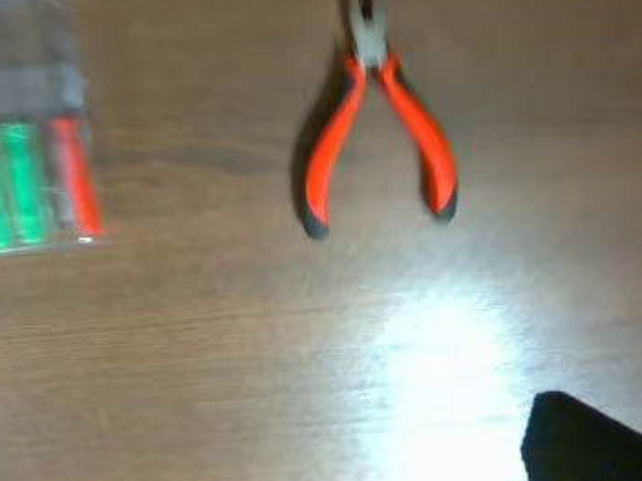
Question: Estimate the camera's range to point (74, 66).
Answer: 245mm

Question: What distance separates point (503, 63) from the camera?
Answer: 276mm

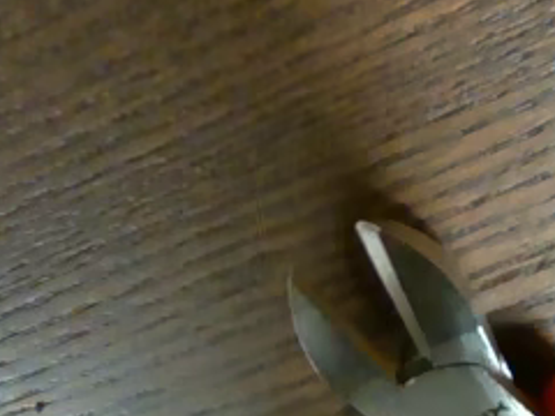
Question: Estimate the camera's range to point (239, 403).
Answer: 85mm

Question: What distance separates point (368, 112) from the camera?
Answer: 69mm

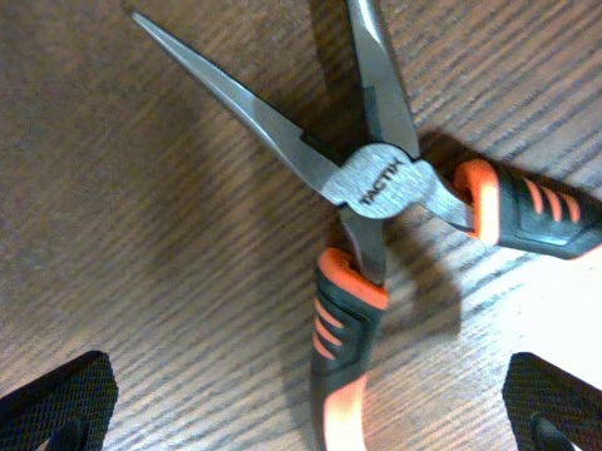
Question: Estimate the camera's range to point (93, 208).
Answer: 105mm

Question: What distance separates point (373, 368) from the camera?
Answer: 115mm

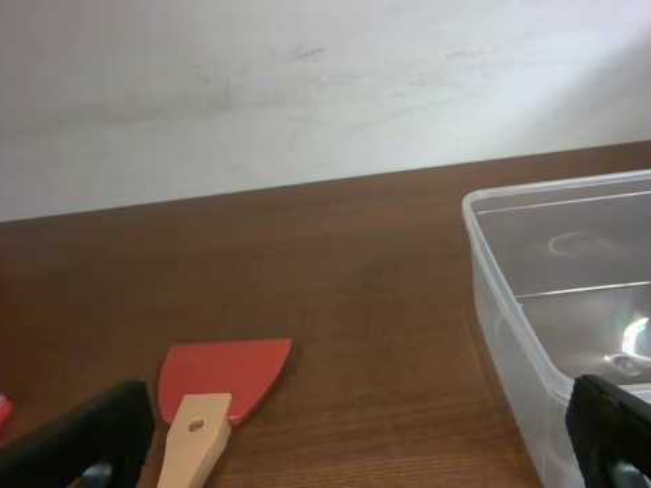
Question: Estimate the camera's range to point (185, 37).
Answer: 543mm

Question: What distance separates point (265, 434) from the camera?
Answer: 289mm

